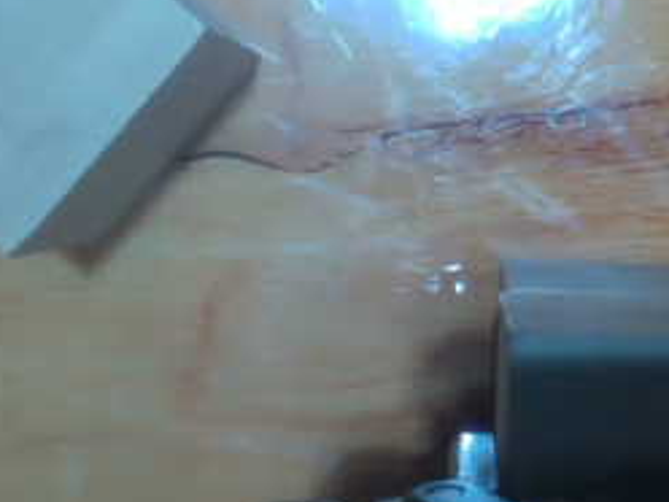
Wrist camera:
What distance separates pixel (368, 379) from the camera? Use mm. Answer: 305 mm or so.
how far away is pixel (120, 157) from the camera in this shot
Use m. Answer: Its depth is about 0.260 m.
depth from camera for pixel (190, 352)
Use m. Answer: It's 0.308 m away.
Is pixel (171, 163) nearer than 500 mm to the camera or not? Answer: Yep.
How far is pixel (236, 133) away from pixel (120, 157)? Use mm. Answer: I'd say 47 mm.
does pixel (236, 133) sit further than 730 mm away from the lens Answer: Nope.
